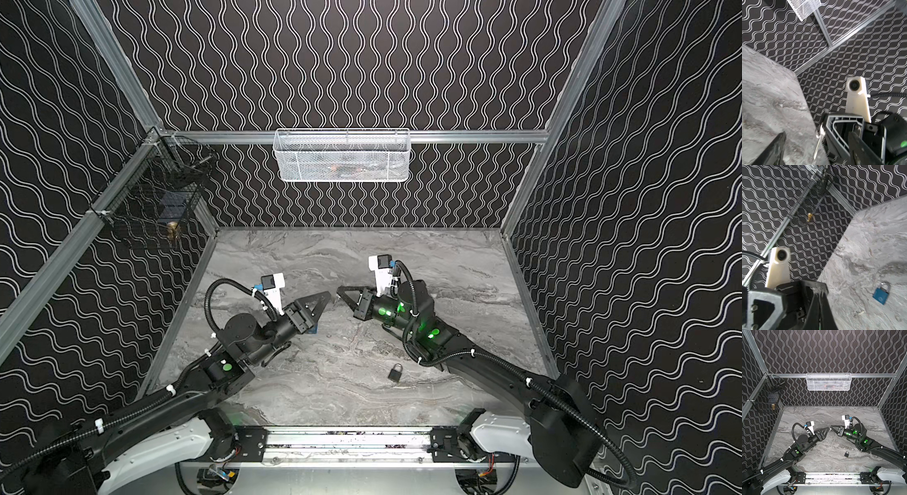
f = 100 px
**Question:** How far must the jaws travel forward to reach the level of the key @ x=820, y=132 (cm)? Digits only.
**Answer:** 2.3

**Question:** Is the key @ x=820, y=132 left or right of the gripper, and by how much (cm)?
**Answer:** right 0.5

